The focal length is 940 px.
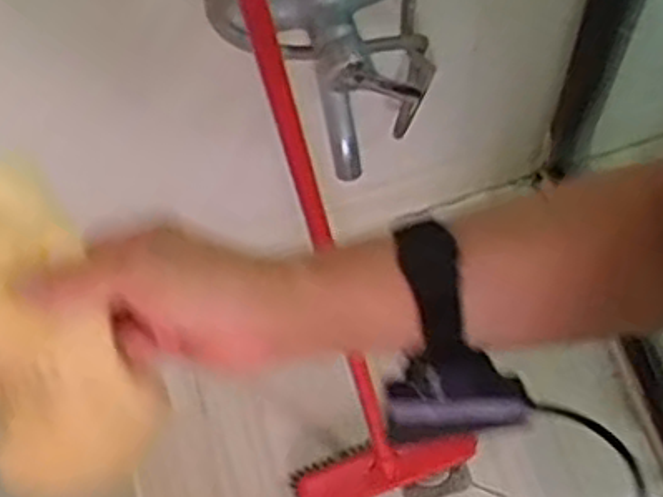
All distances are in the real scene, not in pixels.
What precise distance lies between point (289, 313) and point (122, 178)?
2.145 feet

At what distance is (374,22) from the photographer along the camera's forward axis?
39.50 inches

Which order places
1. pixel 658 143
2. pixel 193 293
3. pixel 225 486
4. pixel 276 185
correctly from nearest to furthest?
pixel 193 293, pixel 276 185, pixel 225 486, pixel 658 143

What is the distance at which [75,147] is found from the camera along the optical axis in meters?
0.988

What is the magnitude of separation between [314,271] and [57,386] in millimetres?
137

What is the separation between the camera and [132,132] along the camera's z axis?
101.5cm

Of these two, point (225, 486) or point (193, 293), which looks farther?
point (225, 486)

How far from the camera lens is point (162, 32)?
3.048 feet

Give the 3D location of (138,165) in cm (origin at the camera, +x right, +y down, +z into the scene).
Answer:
(-21.5, -9.3, 105.0)

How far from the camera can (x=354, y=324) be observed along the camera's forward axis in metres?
0.446

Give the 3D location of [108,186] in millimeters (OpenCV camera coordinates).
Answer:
(-248, -69, 1050)

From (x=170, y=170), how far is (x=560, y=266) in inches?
27.94

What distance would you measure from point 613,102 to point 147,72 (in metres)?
0.741

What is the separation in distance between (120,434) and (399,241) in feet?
0.558

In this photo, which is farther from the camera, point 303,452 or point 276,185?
point 303,452

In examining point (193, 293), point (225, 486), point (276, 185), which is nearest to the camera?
point (193, 293)

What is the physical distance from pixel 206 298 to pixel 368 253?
0.260 ft

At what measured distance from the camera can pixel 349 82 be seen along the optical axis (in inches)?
32.35

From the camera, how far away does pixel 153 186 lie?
1.078 meters

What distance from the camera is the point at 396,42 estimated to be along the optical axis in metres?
0.924

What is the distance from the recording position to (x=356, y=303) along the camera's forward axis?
1.449ft

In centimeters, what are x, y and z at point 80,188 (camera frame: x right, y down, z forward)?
(-27.5, -6.6, 103.0)

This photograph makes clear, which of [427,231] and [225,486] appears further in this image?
[225,486]
